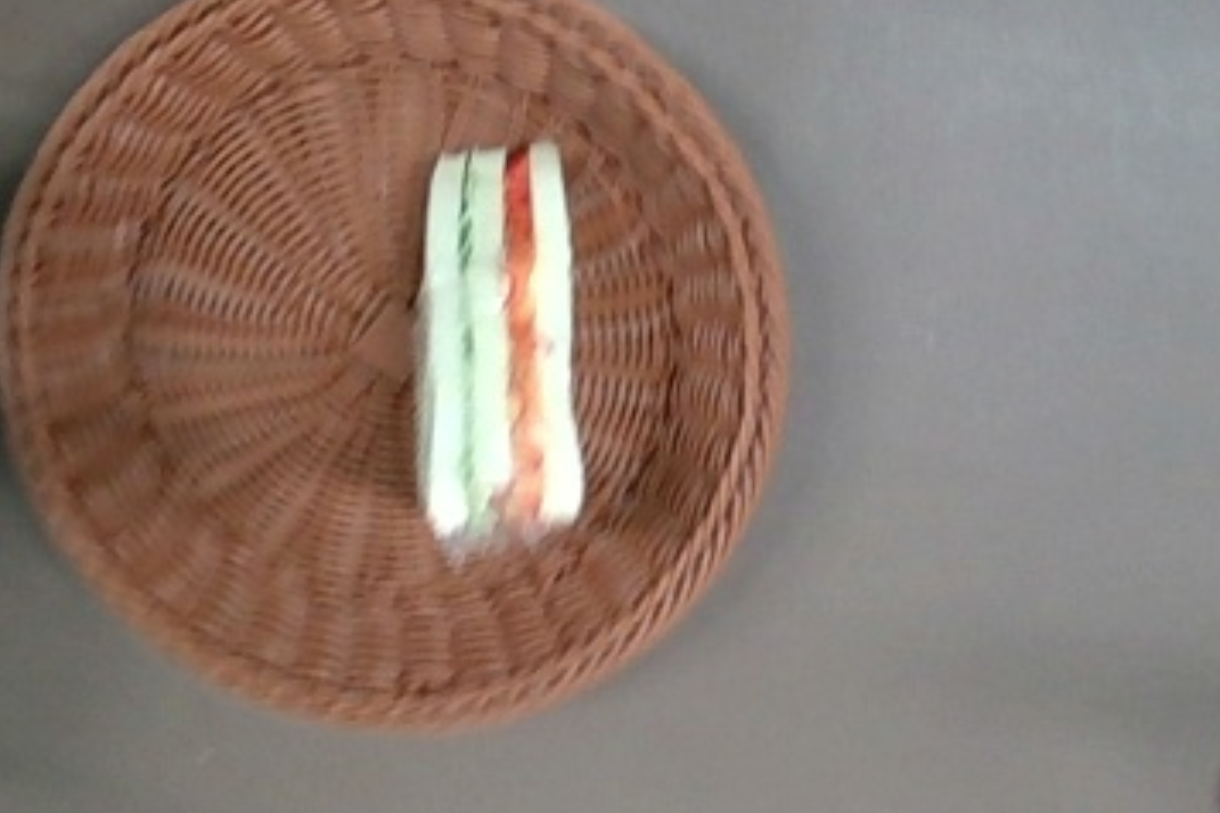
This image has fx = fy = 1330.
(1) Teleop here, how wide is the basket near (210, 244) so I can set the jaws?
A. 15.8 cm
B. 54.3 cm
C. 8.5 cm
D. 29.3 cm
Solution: D
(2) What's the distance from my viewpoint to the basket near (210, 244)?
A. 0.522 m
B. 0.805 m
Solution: A
